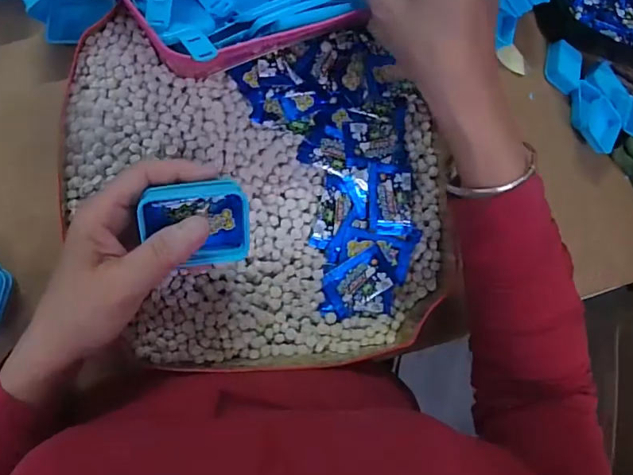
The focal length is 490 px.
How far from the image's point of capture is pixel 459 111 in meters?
0.253

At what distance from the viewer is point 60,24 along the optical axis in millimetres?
345

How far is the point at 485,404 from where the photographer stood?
33.3cm

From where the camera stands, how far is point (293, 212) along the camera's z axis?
1.211 ft

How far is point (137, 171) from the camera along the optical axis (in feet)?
0.822

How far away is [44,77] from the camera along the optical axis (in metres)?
0.350

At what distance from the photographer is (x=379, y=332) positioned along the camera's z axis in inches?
14.75

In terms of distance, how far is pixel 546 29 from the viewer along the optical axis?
50.4 centimetres

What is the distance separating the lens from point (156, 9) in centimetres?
26.3
